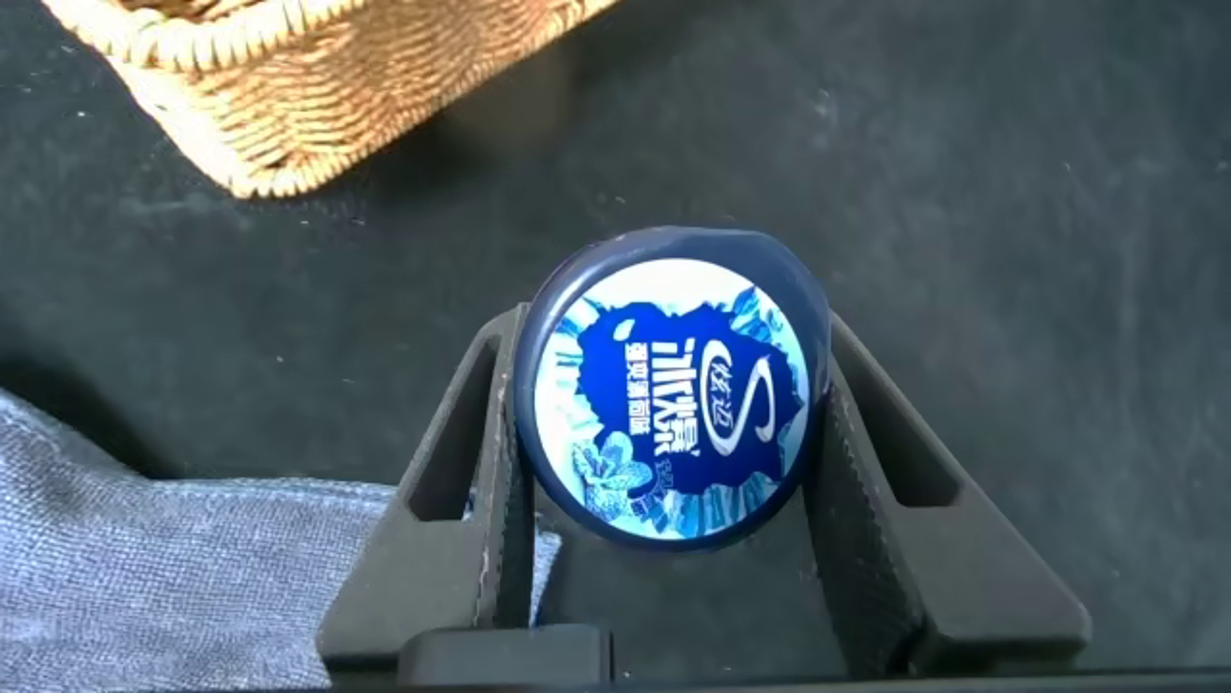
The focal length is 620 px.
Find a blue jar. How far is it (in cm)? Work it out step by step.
Position in the image: (674, 362)
Edge pixels: (661, 547), (680, 228)
Apparent size = √((680 - 661)² + (547 - 228)²) = 320 px
Actual size ≈ 4.7 cm
Depth = focal length · actual size / apparent size = 620 · 4.7 / 320 = 9.1 cm
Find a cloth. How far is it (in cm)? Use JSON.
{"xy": [174, 578], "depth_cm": 14.1}
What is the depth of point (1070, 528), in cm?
23.0
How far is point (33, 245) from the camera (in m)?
0.17
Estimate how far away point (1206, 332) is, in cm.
26.5
